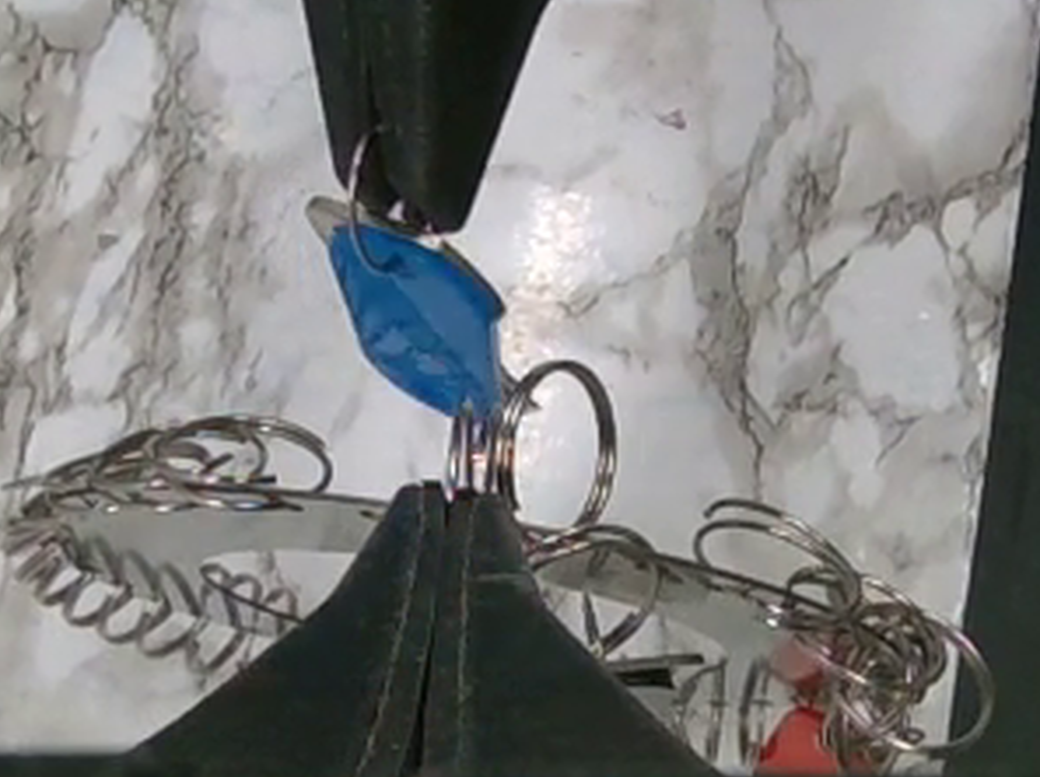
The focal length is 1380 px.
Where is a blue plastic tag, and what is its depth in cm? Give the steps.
Location: (425, 313)
Endpoints: (362, 345), (454, 254)
Size in the image = √((454 - 362)² + (345 - 254)²) = 129 px
Actual size ≈ 1.5 cm
Depth = focal length · actual size / size in the image = 1380 · 1.5 / 129 = 16.0 cm
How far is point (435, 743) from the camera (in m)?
0.08
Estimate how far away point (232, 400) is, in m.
0.41
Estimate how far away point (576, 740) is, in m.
0.08
